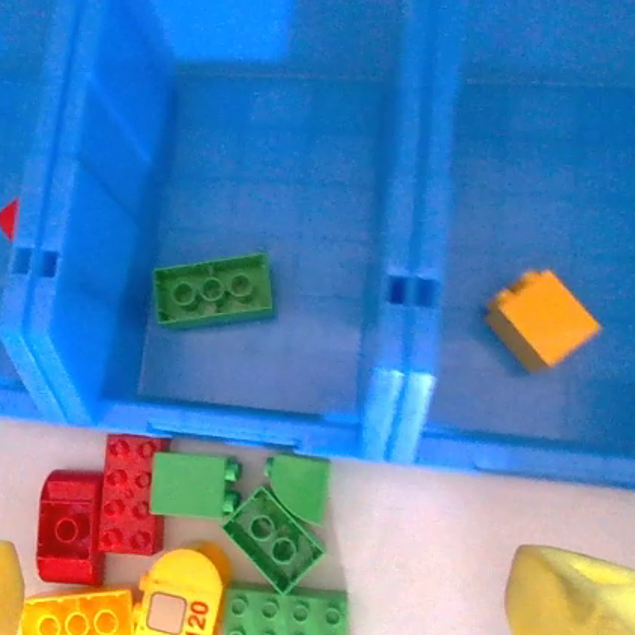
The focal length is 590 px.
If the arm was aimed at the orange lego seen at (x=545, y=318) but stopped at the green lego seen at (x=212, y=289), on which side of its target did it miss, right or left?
Left.
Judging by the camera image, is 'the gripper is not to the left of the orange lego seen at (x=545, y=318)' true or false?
False.
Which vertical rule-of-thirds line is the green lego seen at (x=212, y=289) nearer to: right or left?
Left.
